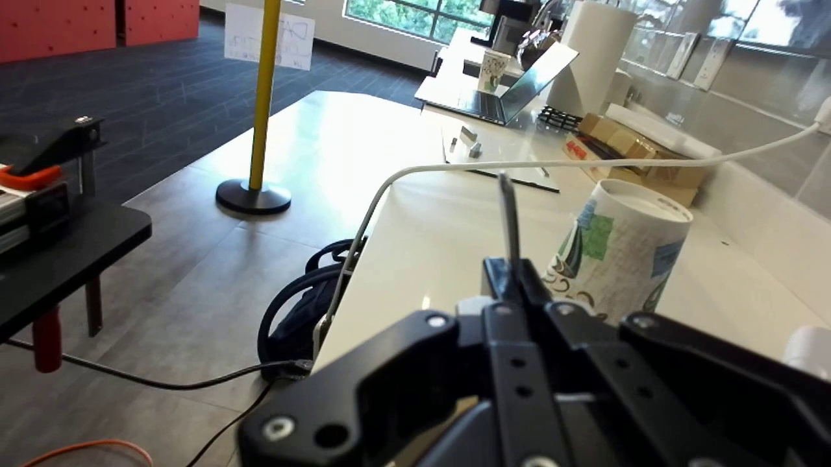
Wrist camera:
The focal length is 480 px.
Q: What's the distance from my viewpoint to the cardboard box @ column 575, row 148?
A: 97.1 cm
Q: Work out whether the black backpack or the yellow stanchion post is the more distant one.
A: The yellow stanchion post
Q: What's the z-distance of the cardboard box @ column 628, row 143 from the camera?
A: 86.4 cm
